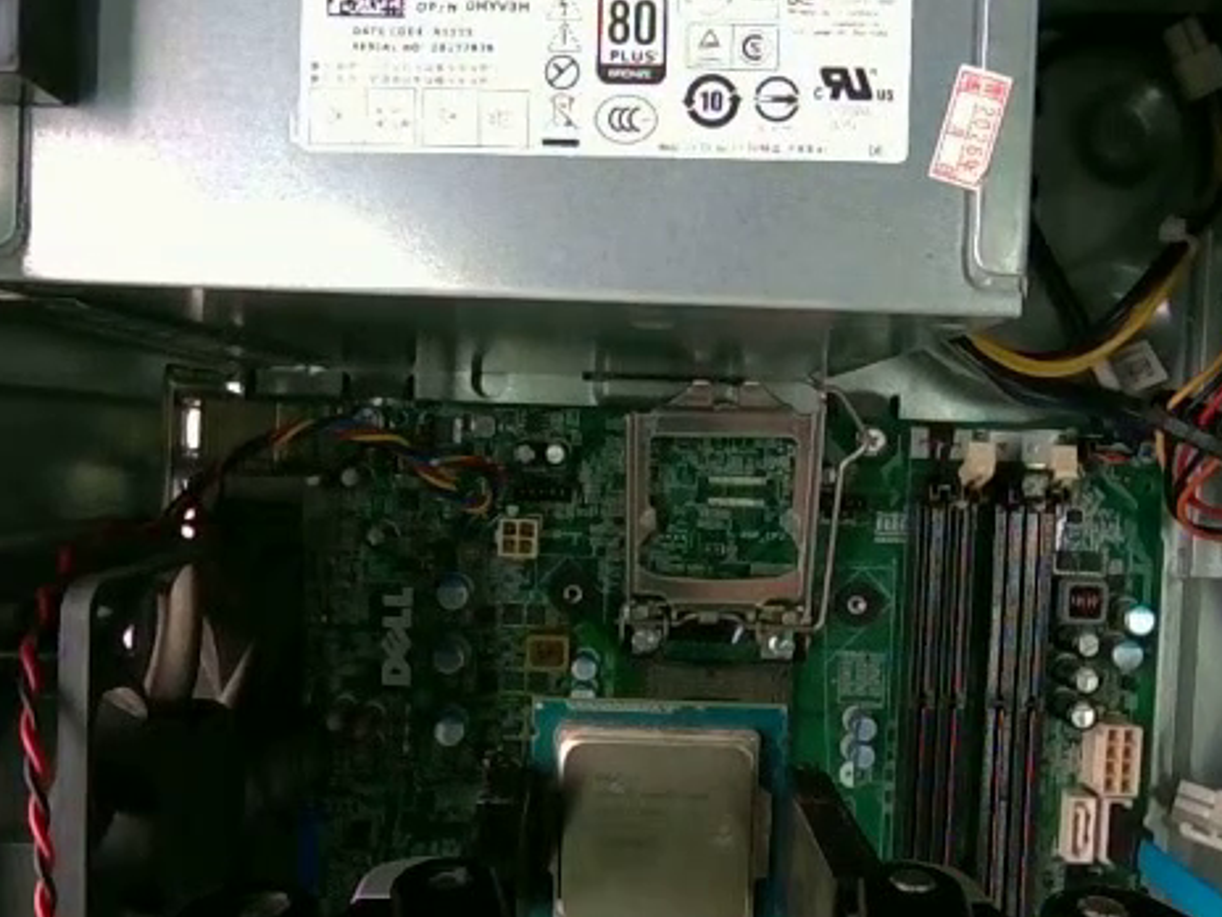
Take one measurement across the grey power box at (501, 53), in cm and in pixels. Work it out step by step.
True size: about 11.9 cm
Edge pixels: (102, 37), (1031, 75)
Size in pixels = sqrt((1031 - 102)^2 + (75 - 37)^2) = 930 px
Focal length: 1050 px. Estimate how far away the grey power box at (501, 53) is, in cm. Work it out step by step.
Depth = focal length * true size / size in pixels = 1050 * 11.9 / 930 = 13.4 cm
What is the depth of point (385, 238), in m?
0.134
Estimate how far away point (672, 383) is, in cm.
27.6
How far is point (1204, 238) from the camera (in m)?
0.277
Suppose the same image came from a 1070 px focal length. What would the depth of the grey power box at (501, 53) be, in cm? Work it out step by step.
Depth = focal length * true size / size in pixels = 1070 * 11.9 / 930 = 13.7 cm
